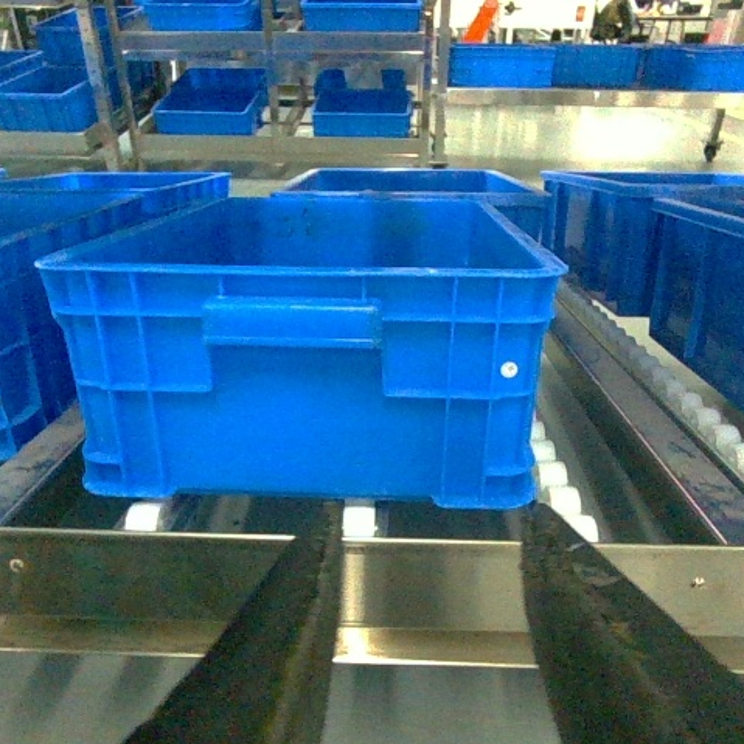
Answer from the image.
To reach the handle, the hand has to go left.
The camera sees the handle at a depth of 14.1 in.
